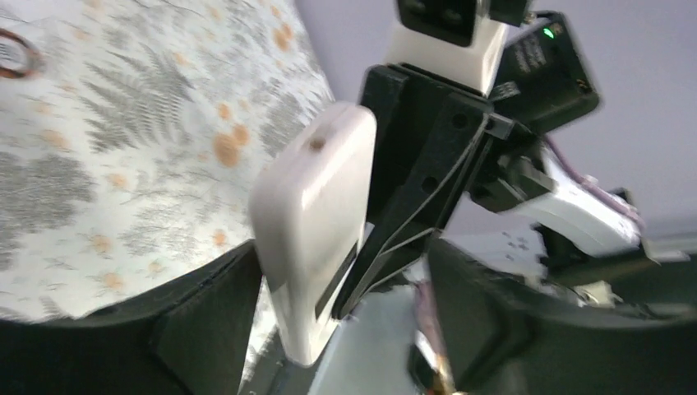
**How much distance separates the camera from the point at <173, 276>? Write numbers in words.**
Thirty-seven centimetres

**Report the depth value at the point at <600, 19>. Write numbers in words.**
Fifty-nine centimetres

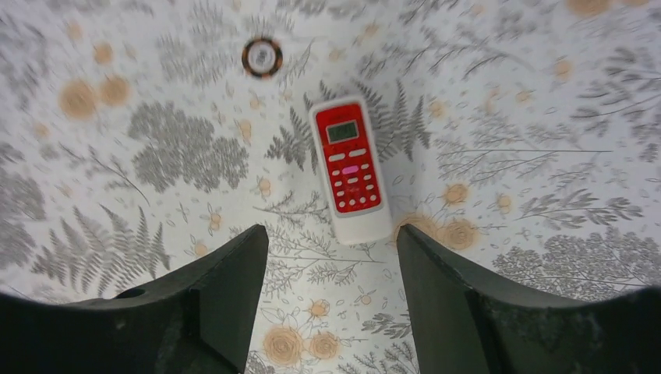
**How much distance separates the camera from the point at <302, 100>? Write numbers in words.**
Thirty-two centimetres

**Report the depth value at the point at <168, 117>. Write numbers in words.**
Thirty-three centimetres

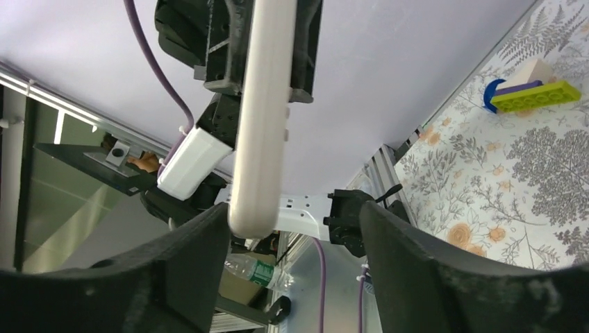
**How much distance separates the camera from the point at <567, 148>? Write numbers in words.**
Thirty-four centimetres

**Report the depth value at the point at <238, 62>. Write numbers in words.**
Thirteen centimetres

